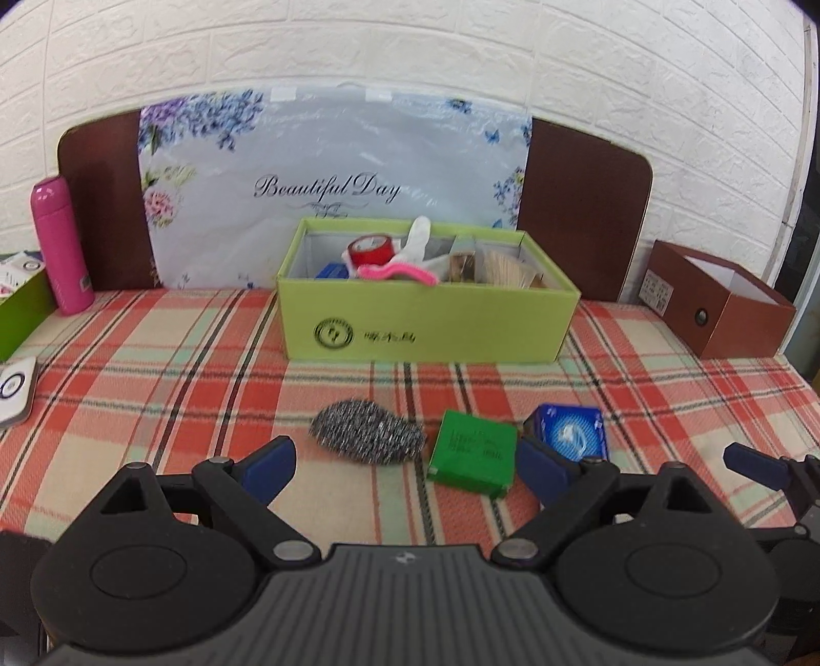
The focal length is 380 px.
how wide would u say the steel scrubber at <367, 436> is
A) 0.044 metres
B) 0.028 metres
A)

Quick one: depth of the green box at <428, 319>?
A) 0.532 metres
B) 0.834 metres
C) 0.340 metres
C)

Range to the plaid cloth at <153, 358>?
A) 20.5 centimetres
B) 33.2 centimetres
B)

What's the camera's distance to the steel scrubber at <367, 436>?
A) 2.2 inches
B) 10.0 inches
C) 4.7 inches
B)

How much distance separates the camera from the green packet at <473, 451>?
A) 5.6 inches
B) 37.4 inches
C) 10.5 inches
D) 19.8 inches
C)

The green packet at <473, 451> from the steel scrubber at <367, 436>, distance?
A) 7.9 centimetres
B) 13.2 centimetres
A)

